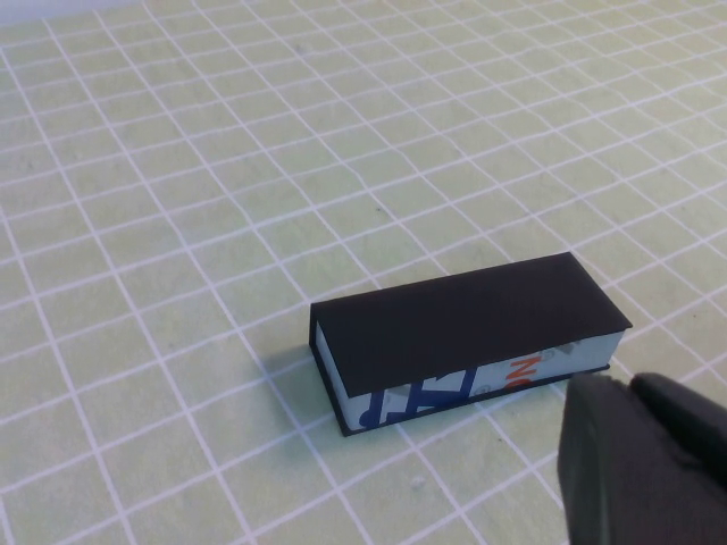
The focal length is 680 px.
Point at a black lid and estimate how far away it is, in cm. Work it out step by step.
Location: (407, 334)
Endpoints: (330, 350), (598, 287)
Size in pixels = sqrt((598 - 330)^2 + (350 - 287)^2) = 275 px
Real size ≈ 16.2 cm
Distance = focal length * real size / size in pixels = 680 * 16.2 / 275 = 40.1 cm
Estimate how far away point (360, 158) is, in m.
0.544
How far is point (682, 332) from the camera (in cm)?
43.8
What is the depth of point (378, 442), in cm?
36.8
